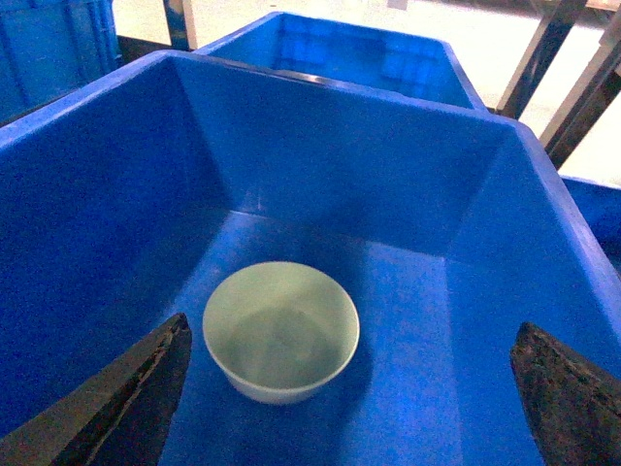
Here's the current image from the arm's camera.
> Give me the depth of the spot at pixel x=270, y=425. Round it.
29 cm
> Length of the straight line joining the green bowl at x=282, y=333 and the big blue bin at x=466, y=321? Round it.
17 cm
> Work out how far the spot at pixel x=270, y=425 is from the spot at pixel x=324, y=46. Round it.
69 cm
